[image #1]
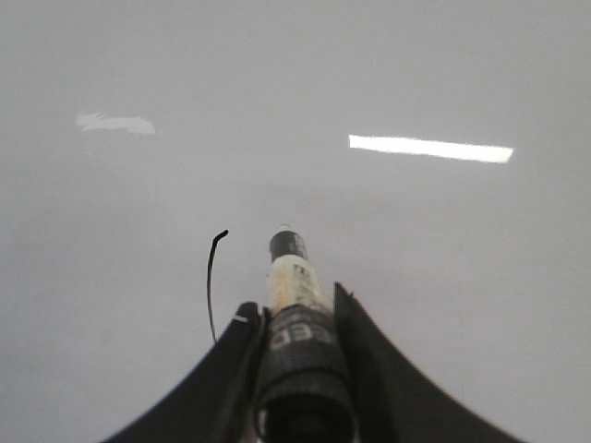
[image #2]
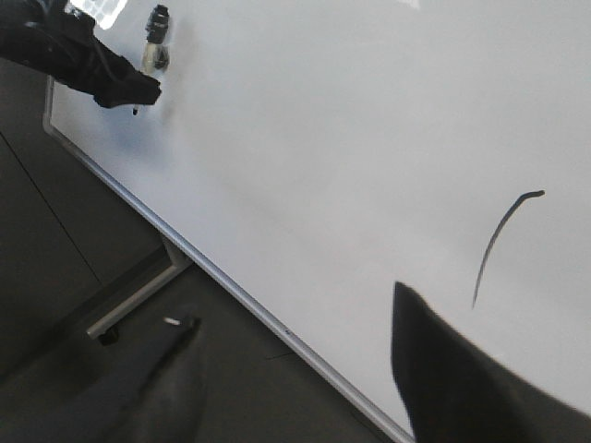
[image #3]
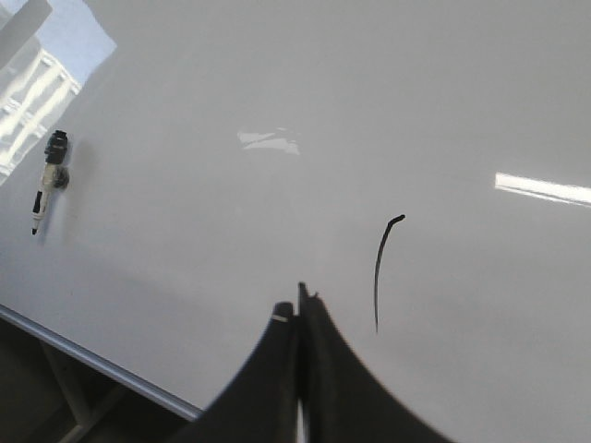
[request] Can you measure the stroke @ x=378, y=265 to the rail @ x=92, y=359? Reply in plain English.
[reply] The distance is about 0.383 m.
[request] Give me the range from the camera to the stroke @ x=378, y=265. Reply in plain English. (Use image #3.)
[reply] 0.411 m.
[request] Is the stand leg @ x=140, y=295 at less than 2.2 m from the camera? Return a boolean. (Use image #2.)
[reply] True
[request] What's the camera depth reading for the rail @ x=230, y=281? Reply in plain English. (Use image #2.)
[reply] 0.555 m or so.
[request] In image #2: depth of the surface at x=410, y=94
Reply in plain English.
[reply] Depth: 0.374 m.
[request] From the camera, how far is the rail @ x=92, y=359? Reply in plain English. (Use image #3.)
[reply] Roughly 0.566 m from the viewpoint.
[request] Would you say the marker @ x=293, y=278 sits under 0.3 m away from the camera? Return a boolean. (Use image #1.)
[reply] True
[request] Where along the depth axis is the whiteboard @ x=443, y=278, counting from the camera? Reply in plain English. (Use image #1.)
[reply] Roughly 0.359 m from the viewpoint.
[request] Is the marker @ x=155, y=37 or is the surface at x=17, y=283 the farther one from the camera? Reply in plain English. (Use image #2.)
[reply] I'd go with the surface at x=17, y=283.
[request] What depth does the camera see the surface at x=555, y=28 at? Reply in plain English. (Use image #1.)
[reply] The camera is 0.330 m from the surface at x=555, y=28.
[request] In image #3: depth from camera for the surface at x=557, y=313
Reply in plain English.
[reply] Somewhere near 0.347 m.
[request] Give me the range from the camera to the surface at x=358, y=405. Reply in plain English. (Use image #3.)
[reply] Looks like 0.069 m.
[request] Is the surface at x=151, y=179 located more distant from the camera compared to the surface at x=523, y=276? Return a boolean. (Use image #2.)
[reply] True
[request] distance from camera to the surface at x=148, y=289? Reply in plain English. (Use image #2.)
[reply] Approximately 1.272 m.
